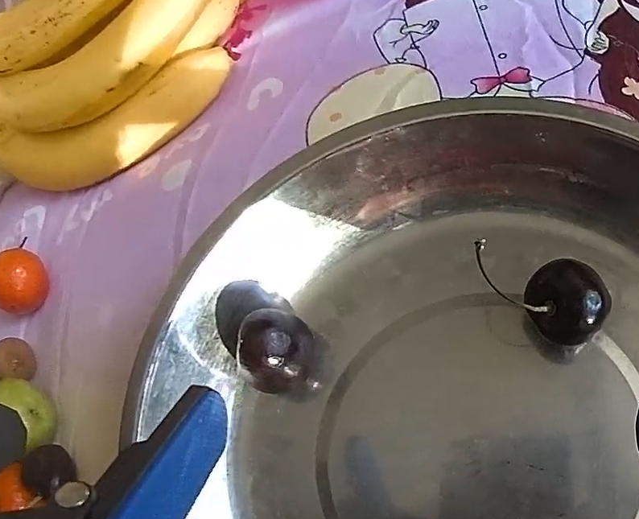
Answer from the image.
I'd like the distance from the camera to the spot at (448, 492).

Approximately 5.7 inches.

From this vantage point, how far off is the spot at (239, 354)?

Approximately 6.4 inches.

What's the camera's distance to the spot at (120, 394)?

Approximately 7.9 inches.

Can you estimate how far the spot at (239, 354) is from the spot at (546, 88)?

Approximately 6.3 inches.

